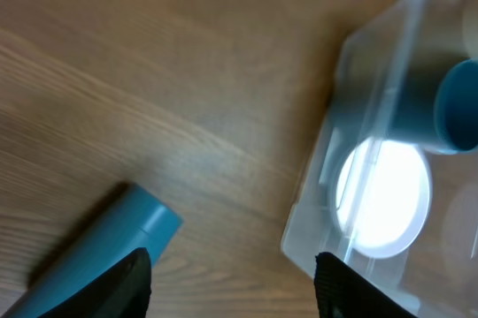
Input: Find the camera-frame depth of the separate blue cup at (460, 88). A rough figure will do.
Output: About 12 inches
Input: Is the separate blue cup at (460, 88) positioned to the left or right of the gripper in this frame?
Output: Right
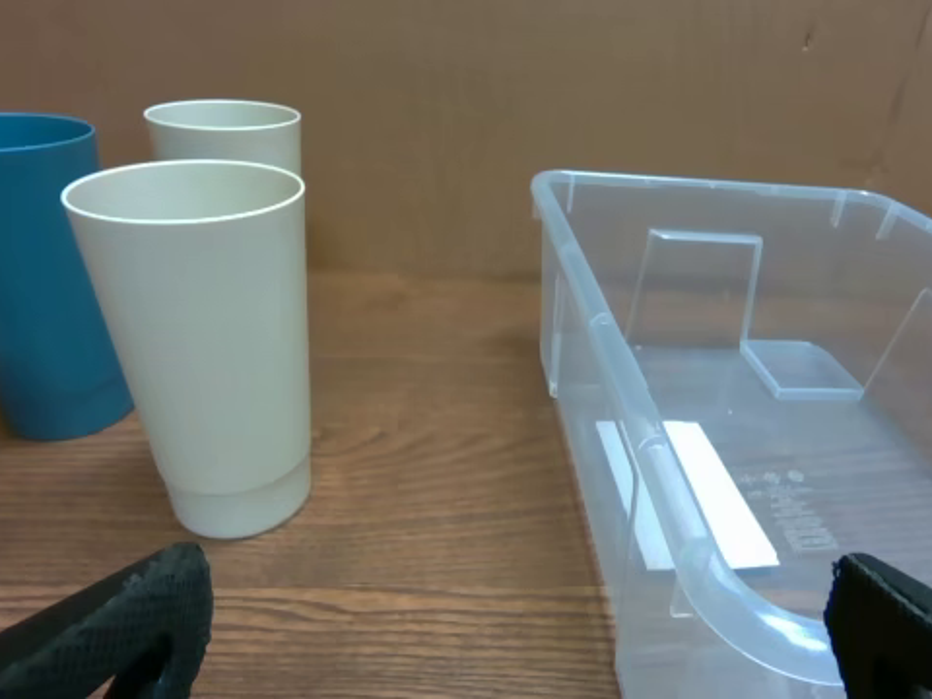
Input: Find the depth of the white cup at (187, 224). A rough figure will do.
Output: About 9 inches
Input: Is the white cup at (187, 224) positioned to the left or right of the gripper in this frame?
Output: Left
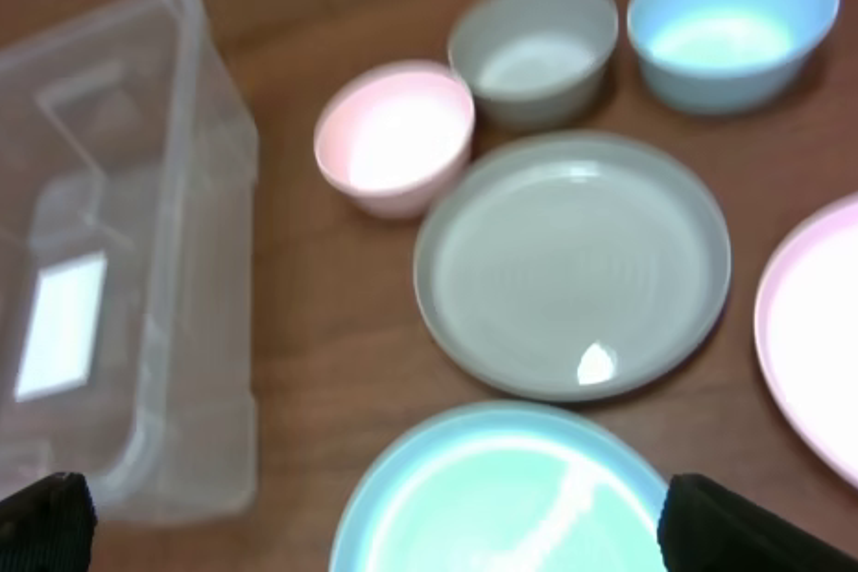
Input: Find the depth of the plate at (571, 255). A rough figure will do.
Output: About 15 inches
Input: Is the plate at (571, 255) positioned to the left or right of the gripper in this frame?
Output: Right
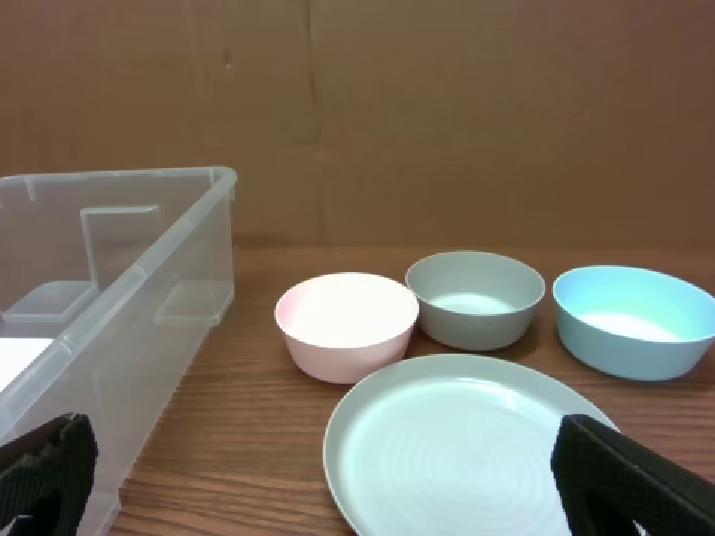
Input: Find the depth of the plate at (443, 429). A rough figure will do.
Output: About 13 inches
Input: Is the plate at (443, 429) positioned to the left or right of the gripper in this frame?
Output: Right
